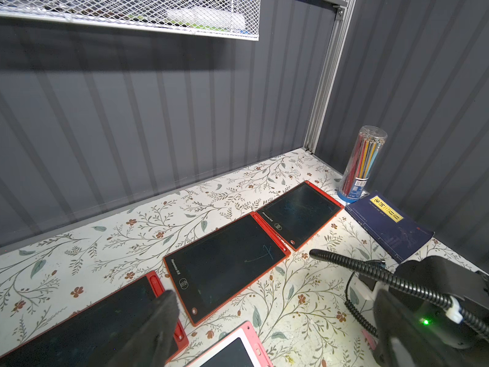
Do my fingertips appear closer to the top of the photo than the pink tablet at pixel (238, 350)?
Yes.
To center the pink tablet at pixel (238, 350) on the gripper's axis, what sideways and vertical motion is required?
It's 5.4 centimetres left and 26.5 centimetres down.
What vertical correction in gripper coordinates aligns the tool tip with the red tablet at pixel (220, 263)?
You'd move 22.9 centimetres down.
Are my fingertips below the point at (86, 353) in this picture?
No.
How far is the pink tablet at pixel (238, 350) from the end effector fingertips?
29.2 centimetres away.
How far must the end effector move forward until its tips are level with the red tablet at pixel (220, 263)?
Around 23.5 centimetres forward.
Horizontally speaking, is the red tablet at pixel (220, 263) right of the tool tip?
no
